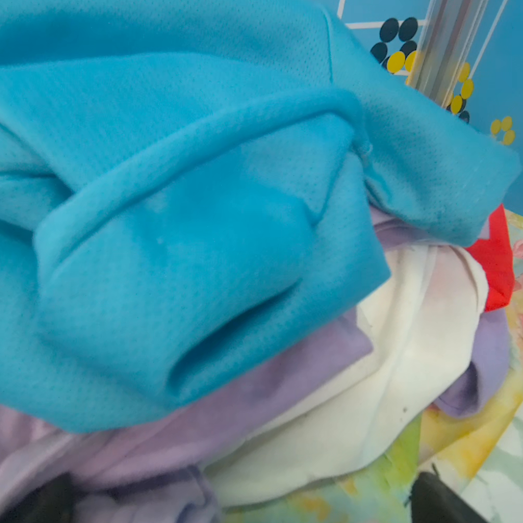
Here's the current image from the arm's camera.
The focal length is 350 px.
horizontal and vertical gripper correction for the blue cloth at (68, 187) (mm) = left 35 / up 73
